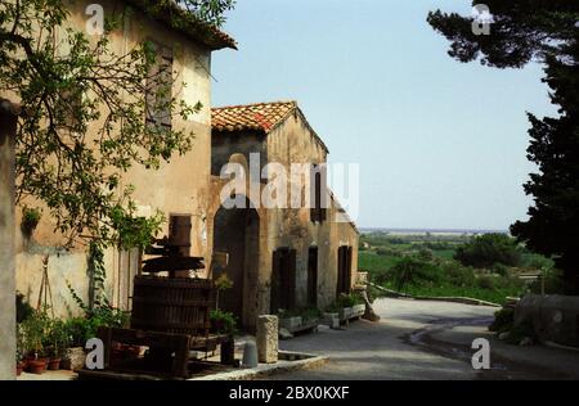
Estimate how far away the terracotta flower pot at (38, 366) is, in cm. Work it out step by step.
Edge pixels: (27, 364), (46, 364)
Actual span: about 27.8 cm
Apparent span = 46 - 27 = 19 px
Focal length: about 670 px
Depth = focal length * actual span / apparent span = 670 * 27.8 / 19 = 980.3 cm
